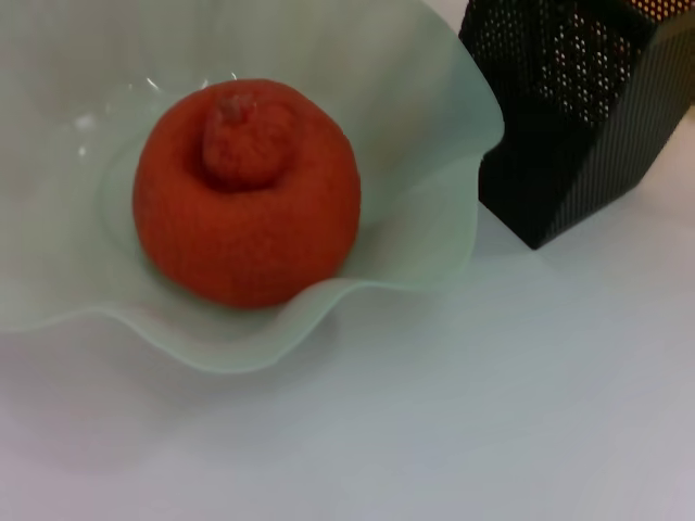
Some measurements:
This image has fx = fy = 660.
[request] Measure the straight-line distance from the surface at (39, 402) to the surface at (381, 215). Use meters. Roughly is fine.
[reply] 0.15 m.
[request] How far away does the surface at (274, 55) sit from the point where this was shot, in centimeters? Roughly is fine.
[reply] 31 cm.
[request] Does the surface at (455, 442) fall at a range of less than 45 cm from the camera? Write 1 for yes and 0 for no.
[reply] 1
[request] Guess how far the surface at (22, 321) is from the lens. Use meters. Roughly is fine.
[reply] 0.22 m.
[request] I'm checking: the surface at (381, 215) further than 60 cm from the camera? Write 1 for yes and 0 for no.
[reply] 0
